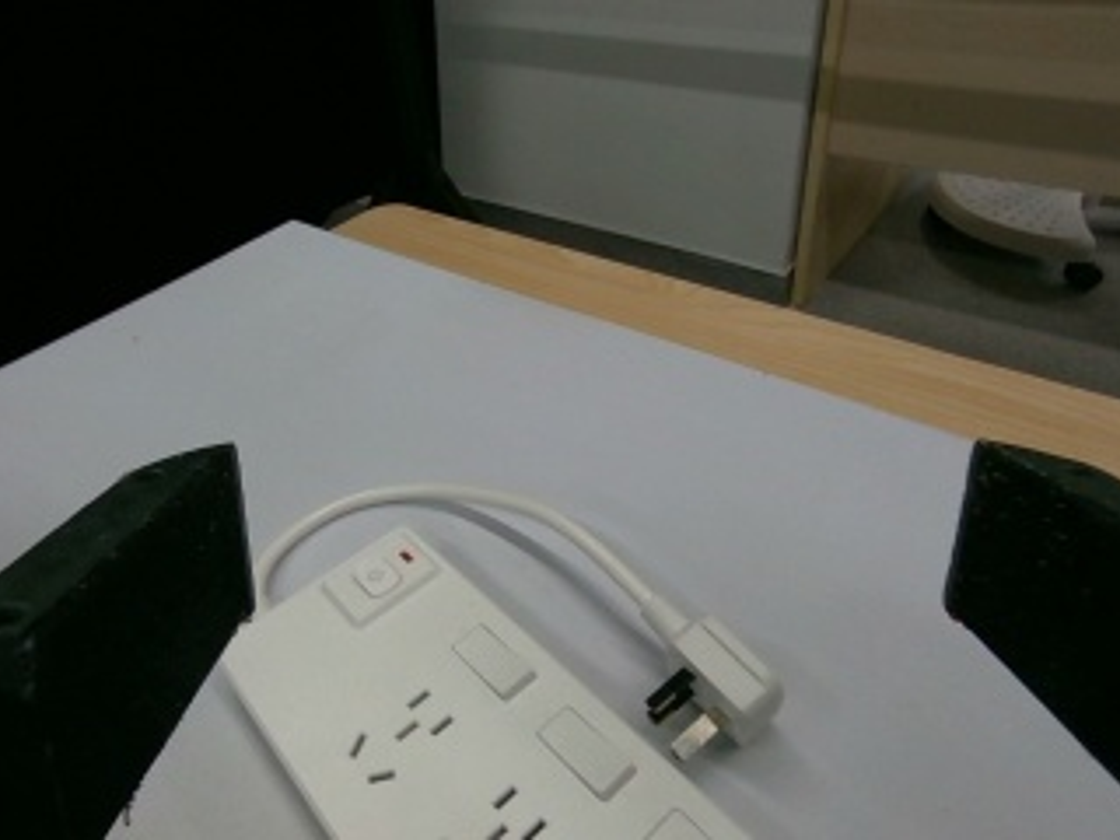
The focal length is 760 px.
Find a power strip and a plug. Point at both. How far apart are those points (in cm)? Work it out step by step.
Power strip: pixel (442, 736), depth ≈ 23.5 cm
Plug: pixel (726, 680), depth ≈ 23.1 cm
Gap in the image plane ≈ 8.9 cm
Depth gap = 23.5 - 23.1 = 0.4 cm
Straight-line distance = sqrt(gap in the image plane^2 + depth gap^2) = sqrt(8.9^2 + 0.4^2) = 8.9 cm
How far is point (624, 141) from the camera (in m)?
1.584
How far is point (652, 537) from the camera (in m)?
0.322
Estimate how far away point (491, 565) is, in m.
0.319
